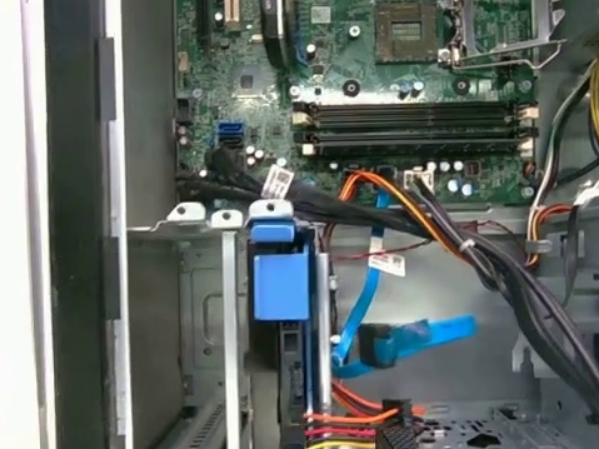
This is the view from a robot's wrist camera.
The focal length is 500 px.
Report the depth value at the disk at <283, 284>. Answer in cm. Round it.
It's 20 cm away.
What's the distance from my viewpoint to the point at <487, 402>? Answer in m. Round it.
Depth: 0.34 m.
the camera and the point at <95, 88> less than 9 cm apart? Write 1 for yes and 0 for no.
0
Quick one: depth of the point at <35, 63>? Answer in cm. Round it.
That's 37 cm.
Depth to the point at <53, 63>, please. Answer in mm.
Approximately 189 mm.
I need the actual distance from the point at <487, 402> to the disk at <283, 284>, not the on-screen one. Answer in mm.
It's about 227 mm.
